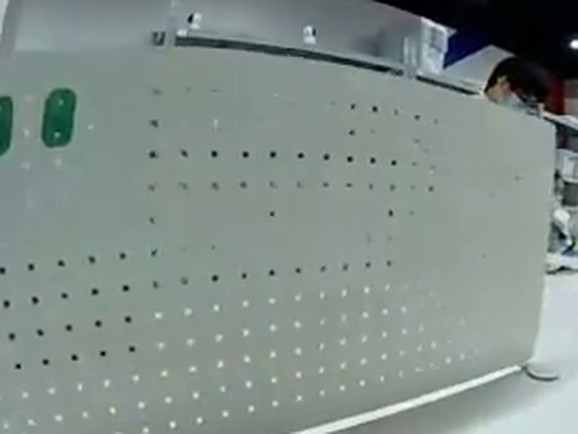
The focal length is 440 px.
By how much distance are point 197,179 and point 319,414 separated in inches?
10.31

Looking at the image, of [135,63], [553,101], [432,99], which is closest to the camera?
[135,63]

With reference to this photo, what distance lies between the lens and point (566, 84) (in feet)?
14.295

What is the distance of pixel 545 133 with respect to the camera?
0.539 metres

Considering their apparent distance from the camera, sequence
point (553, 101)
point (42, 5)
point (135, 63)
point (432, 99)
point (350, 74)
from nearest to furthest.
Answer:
point (135, 63) → point (350, 74) → point (432, 99) → point (42, 5) → point (553, 101)

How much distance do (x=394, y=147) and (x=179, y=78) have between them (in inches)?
8.61

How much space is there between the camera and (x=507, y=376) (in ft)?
1.774

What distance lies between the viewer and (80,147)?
1.038 ft

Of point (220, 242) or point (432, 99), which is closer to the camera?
point (220, 242)

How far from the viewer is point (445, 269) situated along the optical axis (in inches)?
18.75

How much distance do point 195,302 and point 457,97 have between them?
1.152ft

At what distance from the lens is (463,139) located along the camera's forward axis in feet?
1.553

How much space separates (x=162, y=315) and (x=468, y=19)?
415.0 cm

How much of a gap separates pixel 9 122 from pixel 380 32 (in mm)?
3202

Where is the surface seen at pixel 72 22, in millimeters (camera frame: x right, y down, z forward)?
(-1391, -1280, 2373)

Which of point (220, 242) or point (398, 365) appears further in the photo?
point (398, 365)

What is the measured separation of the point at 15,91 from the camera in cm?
28.9

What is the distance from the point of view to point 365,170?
16.62 inches

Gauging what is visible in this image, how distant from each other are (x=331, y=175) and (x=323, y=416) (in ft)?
0.798

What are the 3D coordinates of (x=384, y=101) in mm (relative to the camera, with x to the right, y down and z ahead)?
(90, -117, 424)

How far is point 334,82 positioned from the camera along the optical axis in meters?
0.400

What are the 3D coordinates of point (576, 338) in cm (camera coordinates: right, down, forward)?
(53.5, 20.9, 67.7)

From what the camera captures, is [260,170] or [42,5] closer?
[260,170]
